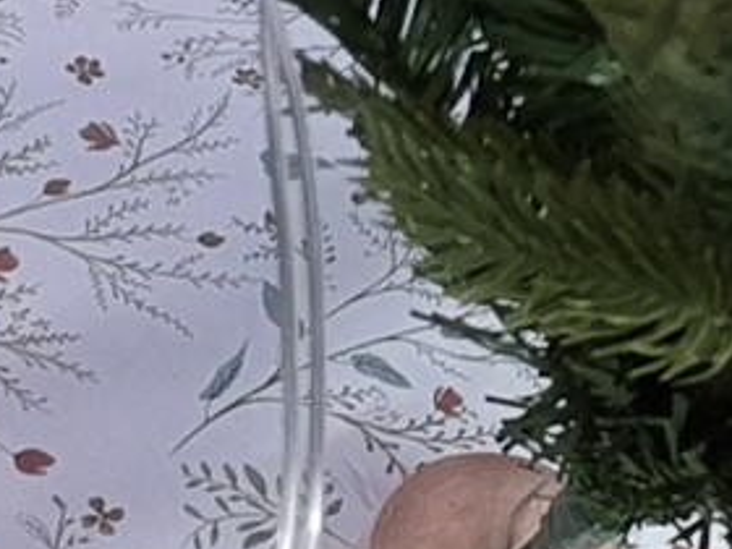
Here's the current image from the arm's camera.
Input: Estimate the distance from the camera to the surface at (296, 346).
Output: Around 31.2 cm
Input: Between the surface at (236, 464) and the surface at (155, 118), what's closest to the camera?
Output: The surface at (236, 464)
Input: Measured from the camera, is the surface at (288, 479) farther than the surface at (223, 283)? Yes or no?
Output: No
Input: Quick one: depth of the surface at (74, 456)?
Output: Around 26.3 cm
